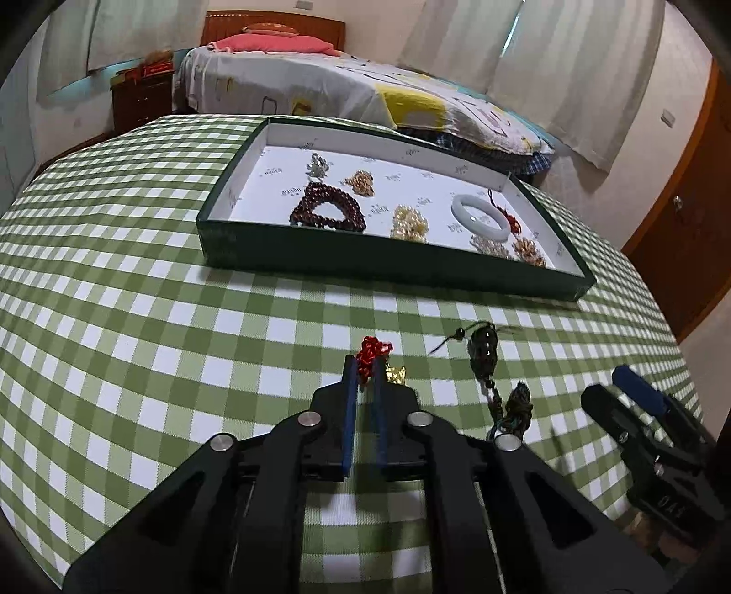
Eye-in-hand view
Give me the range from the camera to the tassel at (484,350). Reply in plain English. The tassel at (484,350) sits about 14.9 cm away.
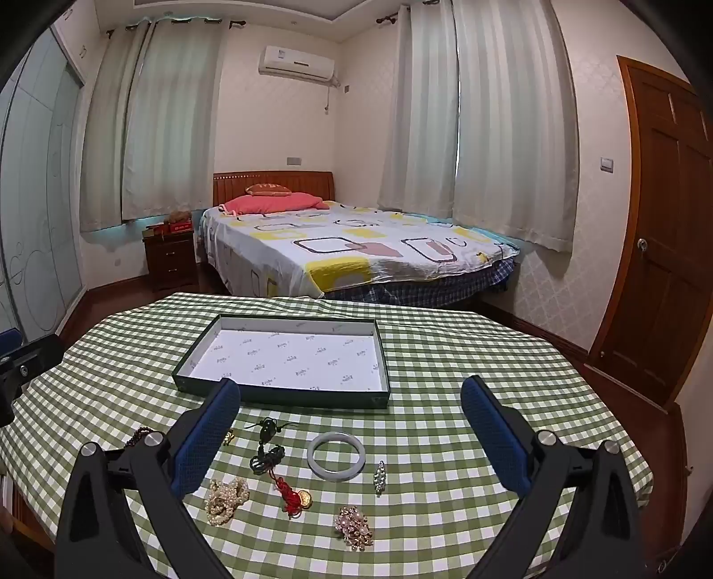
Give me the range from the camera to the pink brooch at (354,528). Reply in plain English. The pink brooch at (354,528) sits about 19.6 cm away.
